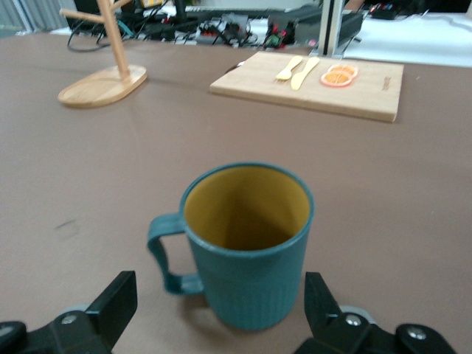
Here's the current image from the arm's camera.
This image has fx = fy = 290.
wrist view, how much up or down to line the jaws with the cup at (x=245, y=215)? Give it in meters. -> 0.028m up in the wrist view.
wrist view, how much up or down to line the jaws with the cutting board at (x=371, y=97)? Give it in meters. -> 0.172m up in the wrist view.
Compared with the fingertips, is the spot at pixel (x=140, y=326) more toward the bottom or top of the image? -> The spot at pixel (x=140, y=326) is closer to the bottom edge than the fingertips.
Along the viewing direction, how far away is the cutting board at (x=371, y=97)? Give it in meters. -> Close to 0.475m.
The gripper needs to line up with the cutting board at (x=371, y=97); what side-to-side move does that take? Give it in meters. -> 0.232m to the right.
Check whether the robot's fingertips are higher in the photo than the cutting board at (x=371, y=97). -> No.
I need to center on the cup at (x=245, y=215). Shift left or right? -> Right.
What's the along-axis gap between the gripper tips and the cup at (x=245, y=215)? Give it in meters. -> That'd be 0.065m.
